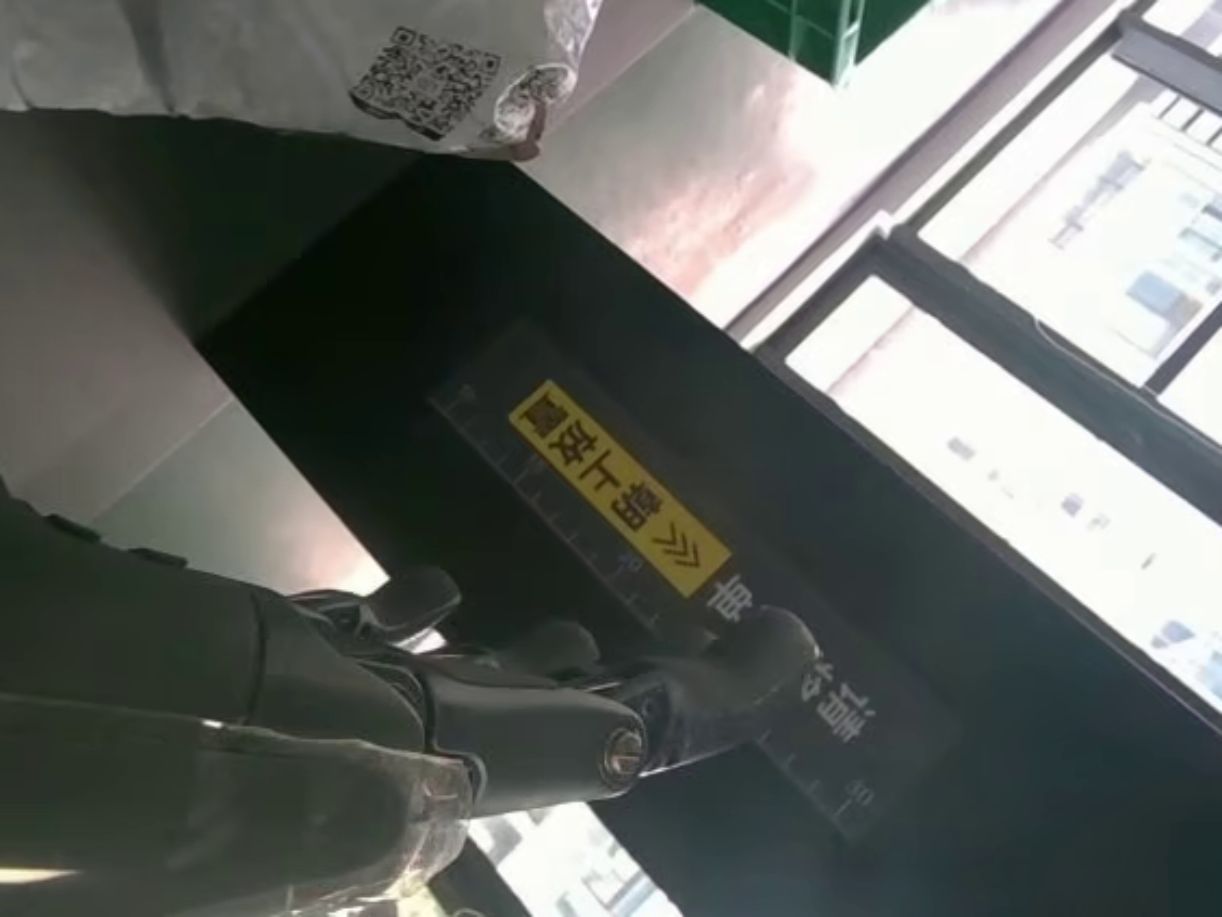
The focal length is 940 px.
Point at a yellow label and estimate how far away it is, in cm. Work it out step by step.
Location: (679, 547)
Endpoints: (527, 400), (710, 576)
Apparent size = √((710 - 527)² + (576 - 400)²) = 254 px
Real size ≈ 8.6 cm
Distance = focal length · real size / apparent size = 940 · 8.6 / 254 = 31.8 cm
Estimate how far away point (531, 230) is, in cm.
35.7
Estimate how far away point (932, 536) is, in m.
0.28
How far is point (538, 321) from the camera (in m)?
0.34
